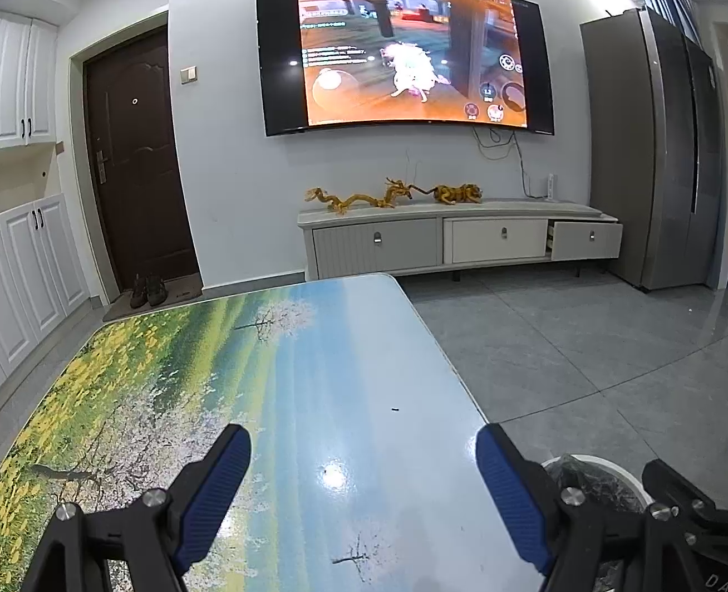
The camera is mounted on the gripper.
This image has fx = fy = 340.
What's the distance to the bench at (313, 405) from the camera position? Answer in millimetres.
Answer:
307 mm
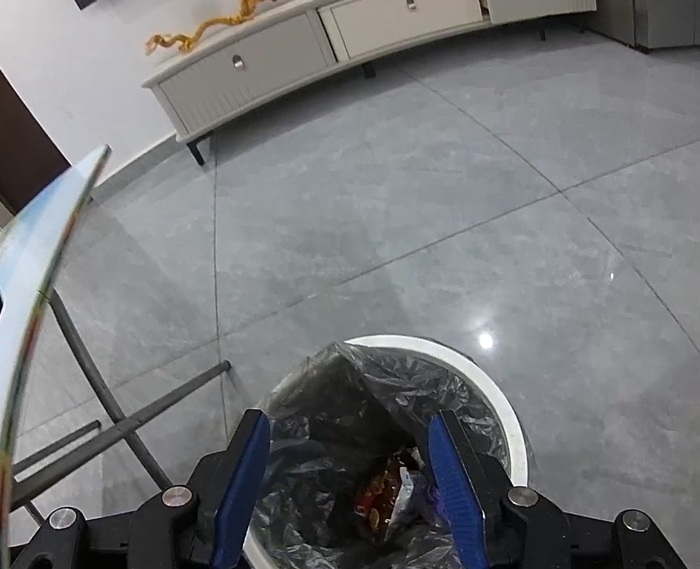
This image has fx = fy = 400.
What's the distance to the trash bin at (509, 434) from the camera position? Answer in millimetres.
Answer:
261 mm
